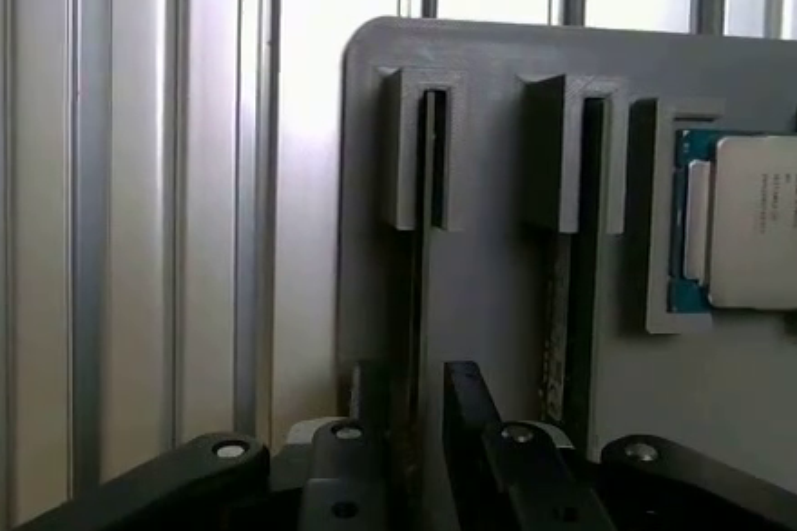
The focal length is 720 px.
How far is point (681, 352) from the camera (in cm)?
18.8
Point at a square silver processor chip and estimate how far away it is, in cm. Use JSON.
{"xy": [781, 189], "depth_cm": 17.3}
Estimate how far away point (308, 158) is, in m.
0.18
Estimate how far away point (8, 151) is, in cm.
17.5
